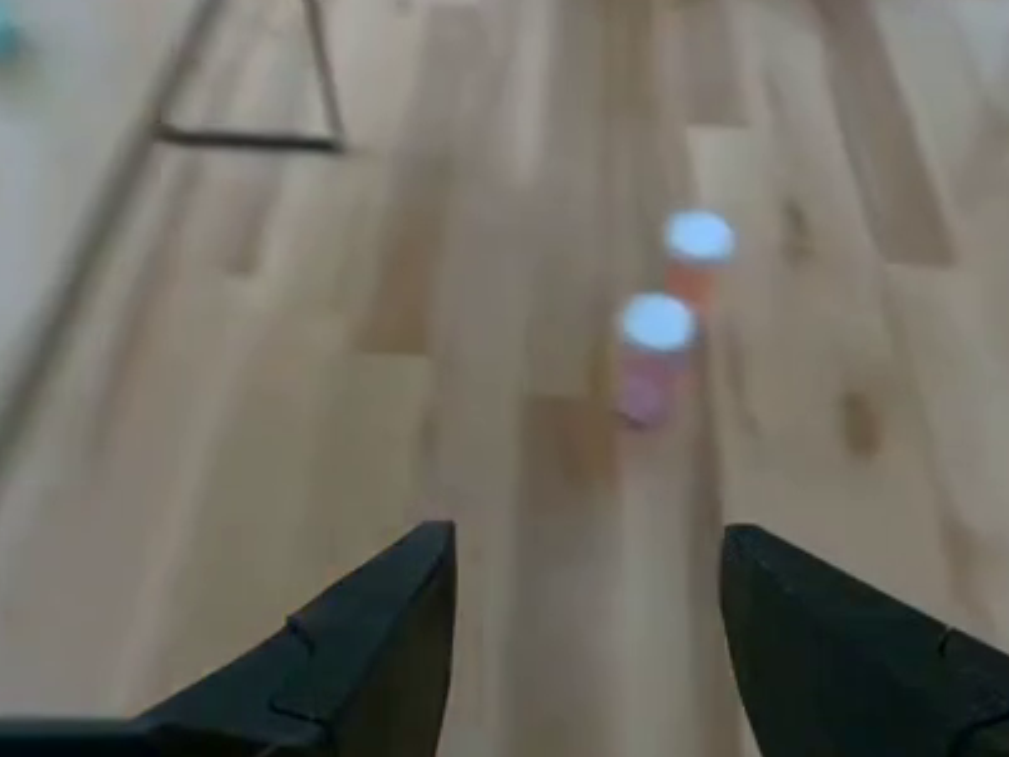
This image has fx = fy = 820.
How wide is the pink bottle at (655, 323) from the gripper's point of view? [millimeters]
25
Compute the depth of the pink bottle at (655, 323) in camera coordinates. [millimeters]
313
